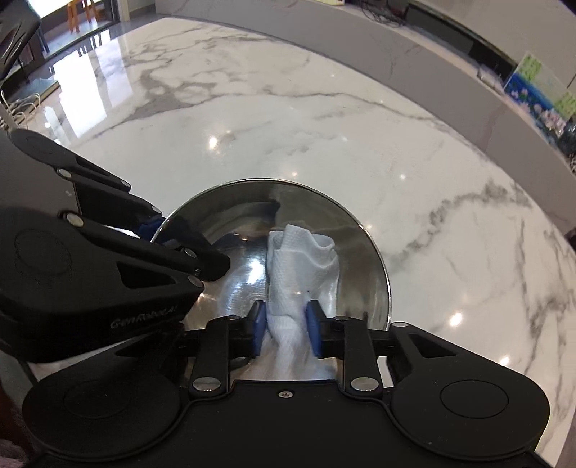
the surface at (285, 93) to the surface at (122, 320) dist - 34 centimeters
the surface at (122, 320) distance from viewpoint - 6 centimeters
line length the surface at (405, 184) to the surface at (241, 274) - 21 centimeters
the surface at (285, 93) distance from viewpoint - 32 centimeters
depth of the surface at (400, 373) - 7 centimeters
